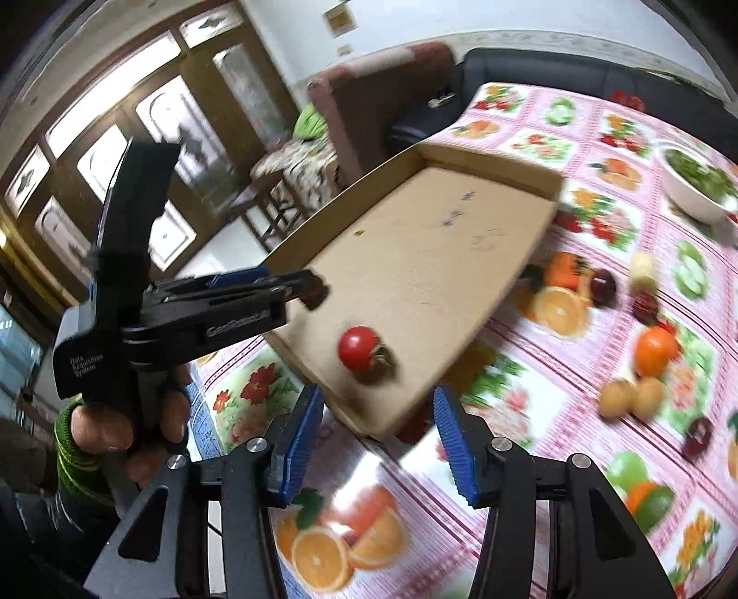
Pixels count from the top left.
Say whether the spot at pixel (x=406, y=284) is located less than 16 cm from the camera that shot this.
no
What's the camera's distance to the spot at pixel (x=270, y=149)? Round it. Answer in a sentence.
It's about 261 cm away.
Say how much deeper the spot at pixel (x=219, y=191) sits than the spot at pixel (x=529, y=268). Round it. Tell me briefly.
Roughly 225 cm farther from the camera.
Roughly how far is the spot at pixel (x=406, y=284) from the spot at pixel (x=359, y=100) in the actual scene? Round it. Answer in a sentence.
The distance is about 127 cm.
